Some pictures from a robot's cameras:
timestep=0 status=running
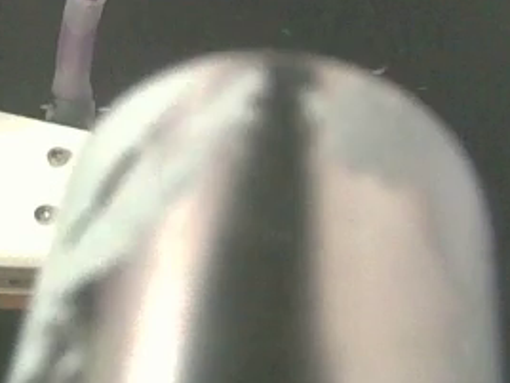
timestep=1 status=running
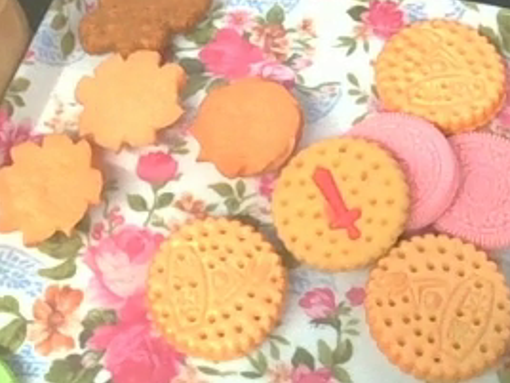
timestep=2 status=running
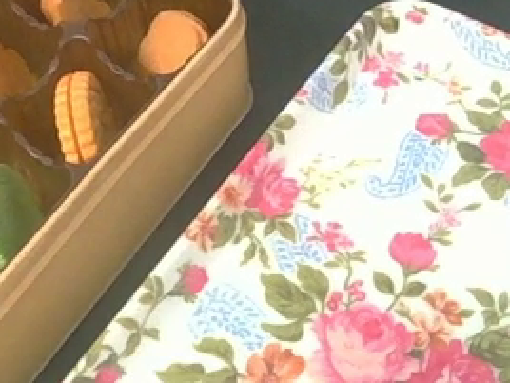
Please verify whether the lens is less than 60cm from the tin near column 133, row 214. Yes.
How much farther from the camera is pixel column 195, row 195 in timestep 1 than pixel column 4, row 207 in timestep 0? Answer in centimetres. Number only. 8.5
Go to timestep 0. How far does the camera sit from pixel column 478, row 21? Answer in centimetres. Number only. 49.5
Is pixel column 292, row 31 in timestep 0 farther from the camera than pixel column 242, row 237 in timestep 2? Yes.
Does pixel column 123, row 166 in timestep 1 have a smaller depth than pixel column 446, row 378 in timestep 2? No.
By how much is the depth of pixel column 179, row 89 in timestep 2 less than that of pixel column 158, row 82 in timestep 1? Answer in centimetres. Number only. 4.1
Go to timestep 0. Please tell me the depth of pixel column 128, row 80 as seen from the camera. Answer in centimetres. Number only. 45.4
